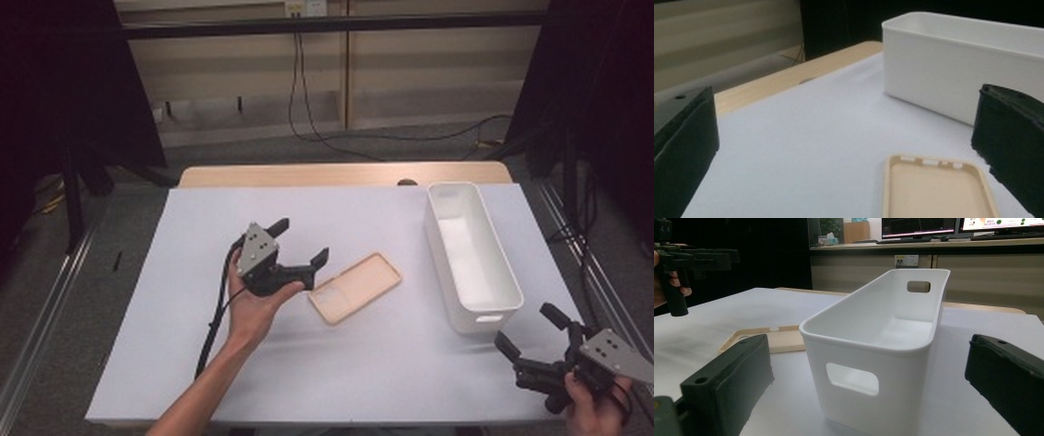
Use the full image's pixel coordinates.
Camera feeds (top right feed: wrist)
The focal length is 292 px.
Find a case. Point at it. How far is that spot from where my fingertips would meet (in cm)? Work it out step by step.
Where the fingertips would meet: at (841, 100), depth ≈ 11.4 cm
Case: at (937, 201), depth ≈ 22.9 cm
Ahead = object depth - fingertip depth = 22.9 - 11.4 = 11.5 cm
Right of the fingertips ≈ 8.6 cm
Down from the fingertips ≈ 8.8 cm
Distance = √(ahead² + right² + down²) = √(11.5² + 8.6² + 8.8²) = 16.8 cm
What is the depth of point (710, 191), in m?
0.24
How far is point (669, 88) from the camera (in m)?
1.39
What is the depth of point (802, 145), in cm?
29.7
